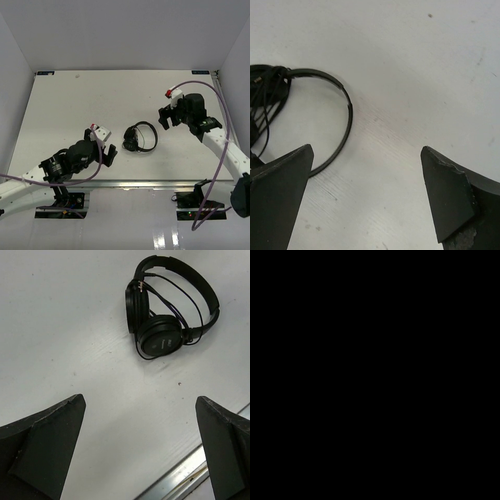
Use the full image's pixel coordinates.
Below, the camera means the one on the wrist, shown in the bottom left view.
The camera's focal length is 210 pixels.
From the fingertips, the distance to the headphones @ (161, 338) comes to 16 centimetres.
